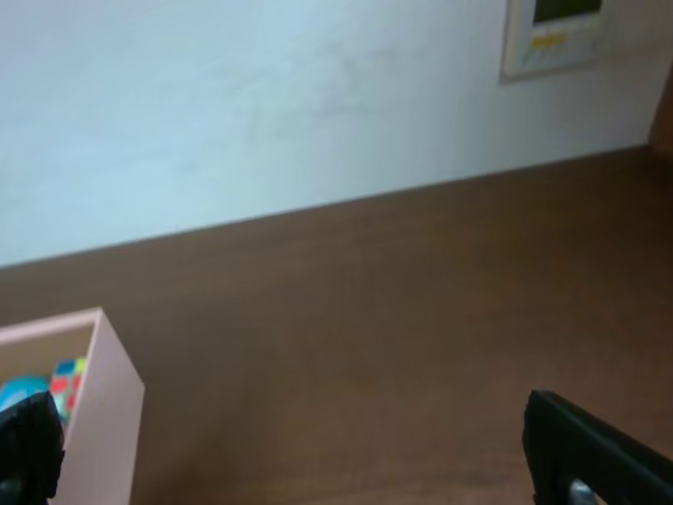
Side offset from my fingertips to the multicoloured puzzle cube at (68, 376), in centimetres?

18.5 centimetres to the left.

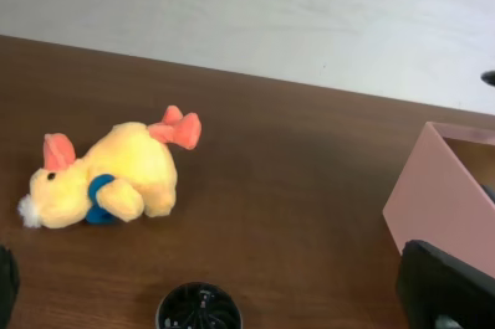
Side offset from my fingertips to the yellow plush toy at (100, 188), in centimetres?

8.2 centimetres to the left.

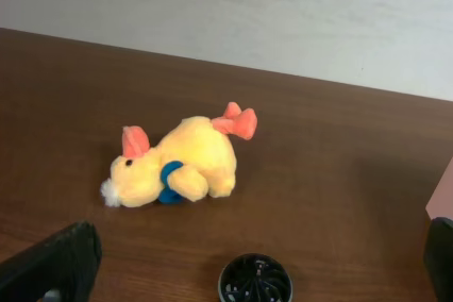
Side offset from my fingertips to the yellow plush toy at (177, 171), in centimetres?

7.6 centimetres to the left.

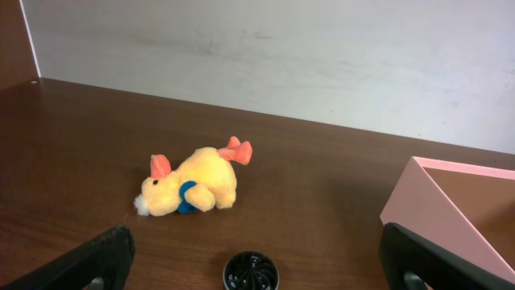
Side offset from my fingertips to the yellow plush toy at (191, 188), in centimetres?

7.7 centimetres to the left.

